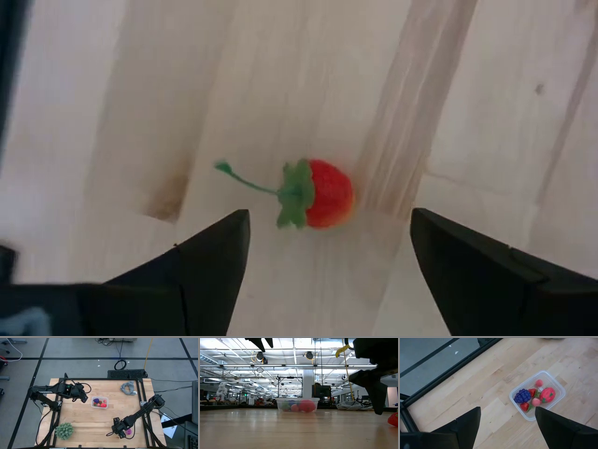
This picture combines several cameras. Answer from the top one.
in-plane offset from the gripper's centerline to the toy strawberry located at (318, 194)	4 mm to the left; 9 mm up
